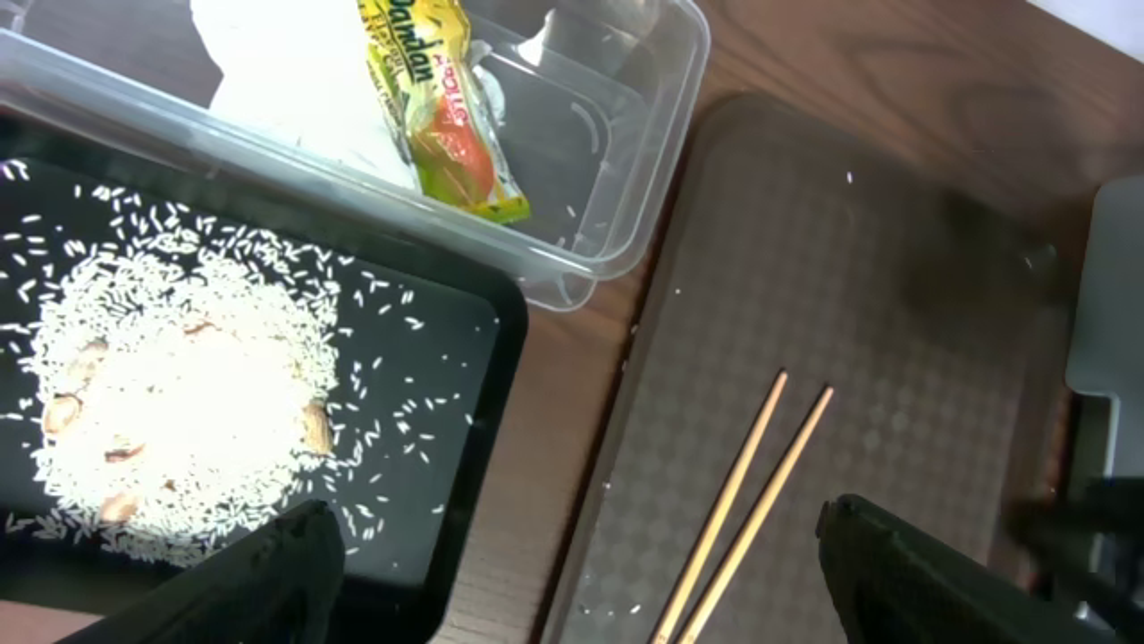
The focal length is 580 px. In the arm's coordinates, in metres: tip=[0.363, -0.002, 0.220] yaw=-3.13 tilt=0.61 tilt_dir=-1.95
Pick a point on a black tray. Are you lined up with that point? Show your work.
Black tray: at (58, 575)
Spot straight below the gripper: (465, 424)
Offset right in the image: about -0.181 m
Offset up in the image: about -0.066 m
Image right, in the arm's axes = (cos(yaw), sin(yaw)) = (cos(-3.13), sin(-3.13)) = (-1.000, -0.012)
Image up, in the arm's axes = (-sin(yaw), cos(yaw)) = (0.012, -1.000)
Move = offset right * image right + offset up * image up = -0.181 * (-1.000, -0.012) + (-0.066) * (0.012, -1.000) = (0.180, 0.068) m
Goal = tip + move = (0.363, -0.002) + (0.180, 0.068) = (0.543, 0.066) m
Distance to move = sqrt(0.180^2 + 0.068^2) = 0.192 m
Lined up (within 0.02 m)? 0.192 >= 0.02, so no
